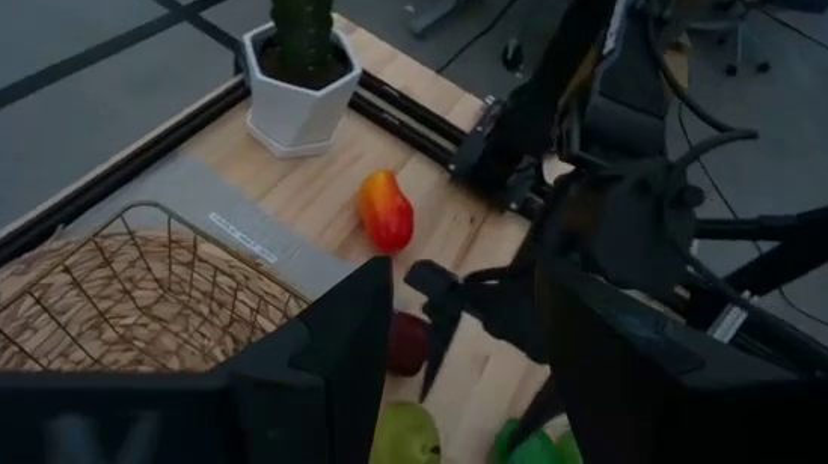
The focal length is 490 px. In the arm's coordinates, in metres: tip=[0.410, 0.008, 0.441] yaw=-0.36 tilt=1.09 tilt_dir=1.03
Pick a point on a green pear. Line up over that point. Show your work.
Green pear: pixel (407, 434)
Going straight down, the gripper lands: below the picture
Gap right in the picture ≈ 0.095 m
Gap up in the picture ≈ 0.068 m
Picture right, in the arm's axes = (cos(yaw), sin(yaw)) = (cos(-0.36), sin(-0.36)) = (0.936, -0.352)
Picture up, in the arm's axes = (-sin(yaw), cos(yaw)) = (0.352, 0.936)
Move = gap right × picture right + gap up × picture up = 0.095 × (0.936, -0.352) + 0.068 × (0.352, 0.936) = (0.113, 0.030) m
Goal = tip + move = (0.410, 0.008) + (0.113, 0.030) = (0.523, 0.038) m
Distance to move = √(0.113² + 0.030²) = 0.117 m
Lined up before moving (within 0.02 m)? 0.117 ≥ 0.02, so no
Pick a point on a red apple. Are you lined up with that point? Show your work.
Red apple: pixel (410, 327)
Going straight down, the gripper lands: below the picture
Gap right in the picture ≈ 0.099 m
Gap up in the picture ≈ 0.178 m
Picture right, in the arm's axes = (cos(yaw), sin(yaw)) = (cos(-0.36), sin(-0.36)) = (0.936, -0.352)
Picture up, in the arm's axes = (-sin(yaw), cos(yaw)) = (0.352, 0.936)
Move = gap right × picture right + gap up × picture up = 0.099 × (0.936, -0.352) + 0.178 × (0.352, 0.936) = (0.155, 0.132) m
Goal = tip + move = (0.410, 0.008) + (0.155, 0.132) = (0.565, 0.140) m
Distance to move = √(0.155² + 0.132²) = 0.204 m
Lined up (within 0.02 m)? 0.204 ≥ 0.02, so no
